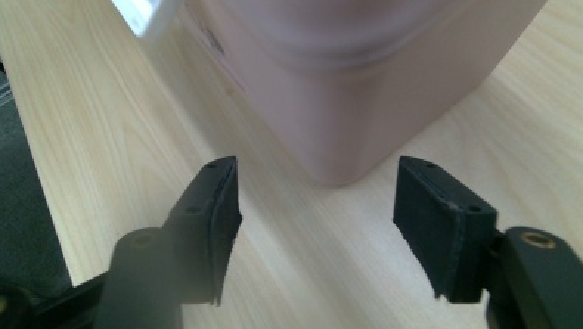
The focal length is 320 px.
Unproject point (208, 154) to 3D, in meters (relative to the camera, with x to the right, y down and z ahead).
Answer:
(-0.057, -0.007, 0.222)

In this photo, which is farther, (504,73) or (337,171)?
(504,73)

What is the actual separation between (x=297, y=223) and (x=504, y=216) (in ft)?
0.390

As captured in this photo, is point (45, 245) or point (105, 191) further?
point (45, 245)

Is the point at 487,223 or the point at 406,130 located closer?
the point at 487,223

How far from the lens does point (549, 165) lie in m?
0.190

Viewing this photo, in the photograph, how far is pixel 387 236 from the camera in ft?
0.616

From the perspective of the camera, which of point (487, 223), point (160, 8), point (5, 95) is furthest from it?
point (5, 95)

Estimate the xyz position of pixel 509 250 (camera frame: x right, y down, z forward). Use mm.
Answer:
(44, 17, 64)

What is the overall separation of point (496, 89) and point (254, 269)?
19.5cm

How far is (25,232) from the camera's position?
309 mm

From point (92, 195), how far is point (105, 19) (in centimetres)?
16.9

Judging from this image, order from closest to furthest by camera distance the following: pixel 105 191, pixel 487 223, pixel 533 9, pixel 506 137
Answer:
pixel 487 223 < pixel 533 9 < pixel 506 137 < pixel 105 191

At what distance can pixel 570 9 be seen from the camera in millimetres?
226

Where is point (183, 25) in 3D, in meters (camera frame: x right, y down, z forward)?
(-0.090, -0.116, 0.265)

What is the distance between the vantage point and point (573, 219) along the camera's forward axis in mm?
178

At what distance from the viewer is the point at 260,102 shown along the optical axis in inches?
7.71

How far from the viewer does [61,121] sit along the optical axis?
9.82 inches

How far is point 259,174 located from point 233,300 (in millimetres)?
77

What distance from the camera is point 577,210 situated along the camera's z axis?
7.05 inches

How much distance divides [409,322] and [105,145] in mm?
233

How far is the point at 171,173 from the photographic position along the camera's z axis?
0.721 feet

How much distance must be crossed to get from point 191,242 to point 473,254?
62 millimetres
